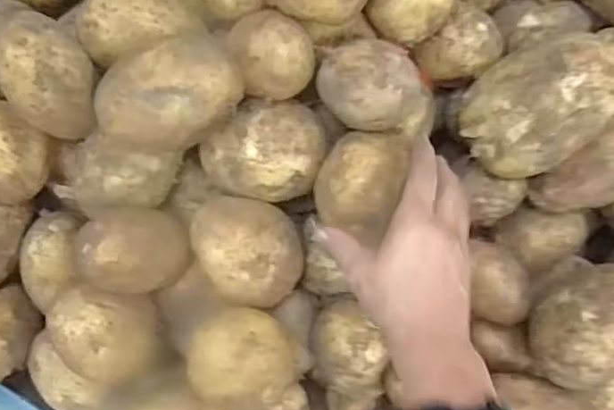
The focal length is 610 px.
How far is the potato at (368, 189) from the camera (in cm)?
45.7
